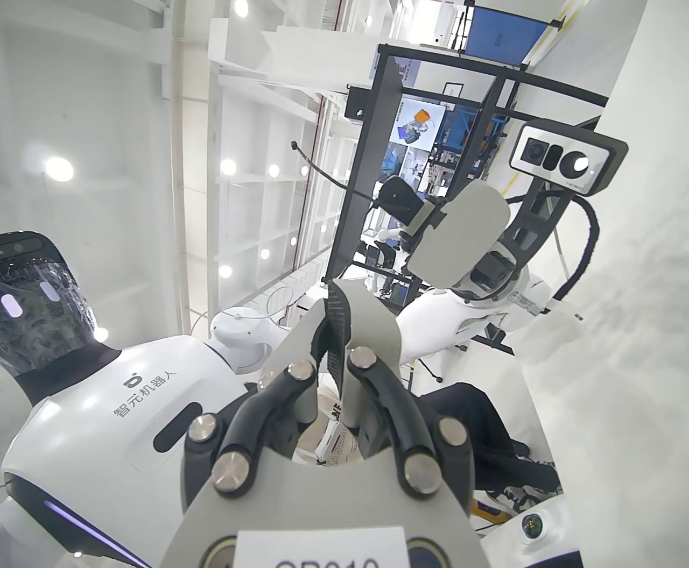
Query: camera to pixel (278, 160) distance pls
Result: I'd estimate 4.04 m.
Query: Depth to pixel (46, 204), please.
Result: 2.00 m, roughly.
Query: Pixel (529, 231) is how far from the camera?
Result: Pixel (529, 231) sits about 0.22 m away.
Query: Please identify which of pixel (115, 57) and pixel (222, 109) is nearest the camera.
Result: I'd say pixel (115, 57).
Query: Is pixel (448, 115) less than 1.3 m away from where the picture was taken?
Result: No.
